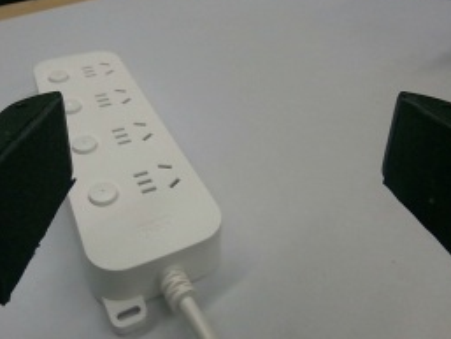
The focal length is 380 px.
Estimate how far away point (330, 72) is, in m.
0.370
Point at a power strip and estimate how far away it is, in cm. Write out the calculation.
Position in the image: (121, 162)
Opposite edges: (70, 200), (192, 166)
Apparent size = √((192 − 70)² + (200 − 166)²) = 127 px
Physical size ≈ 6.6 cm
Depth = focal length × physical size / apparent size = 380 × 6.6 / 127 = 19.7 cm
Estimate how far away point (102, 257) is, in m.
0.165
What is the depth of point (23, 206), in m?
0.078
